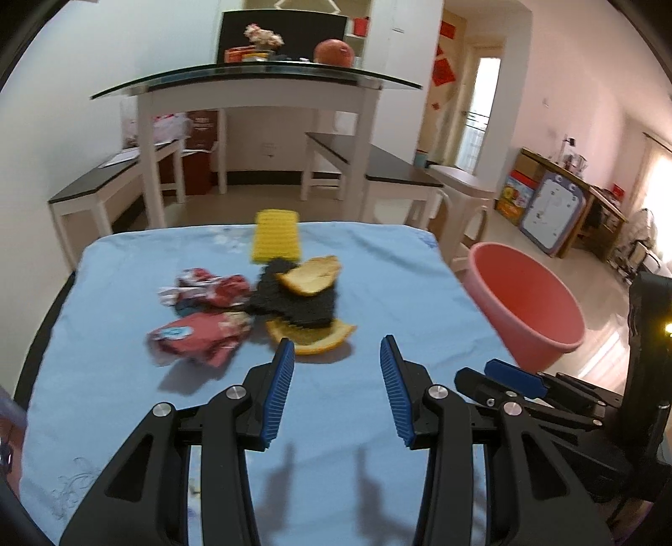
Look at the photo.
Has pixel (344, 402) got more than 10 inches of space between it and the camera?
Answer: No.
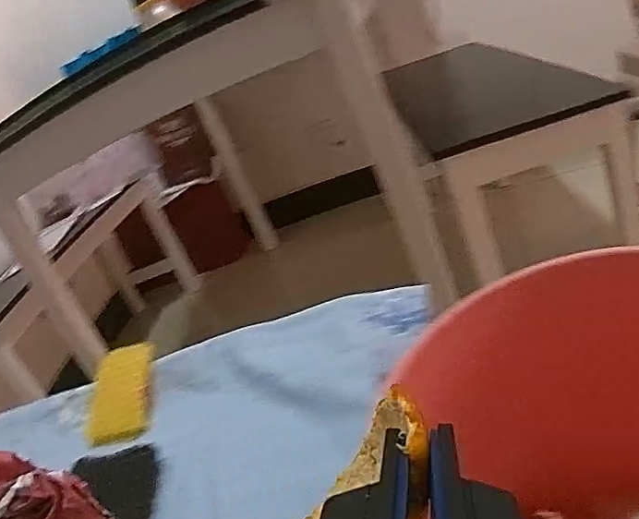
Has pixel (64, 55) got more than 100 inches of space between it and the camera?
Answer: No.
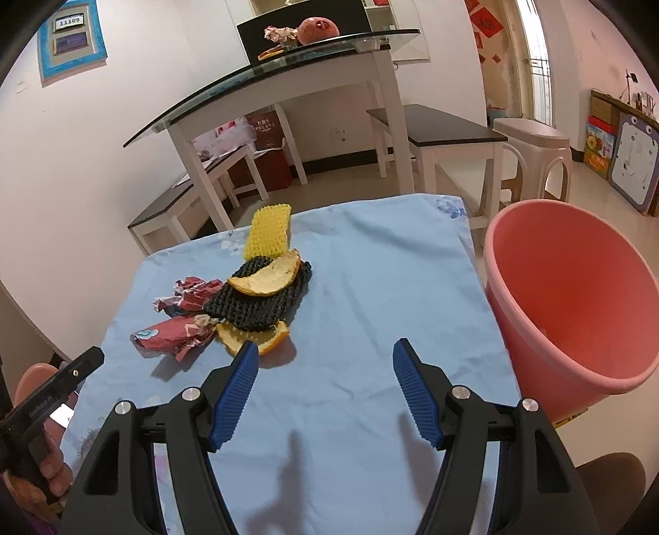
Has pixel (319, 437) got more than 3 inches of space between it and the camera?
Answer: Yes.
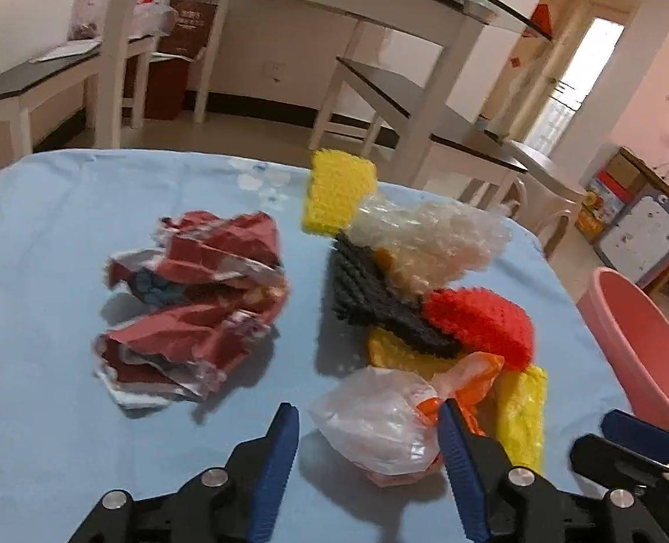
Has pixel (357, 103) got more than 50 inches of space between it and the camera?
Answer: Yes.
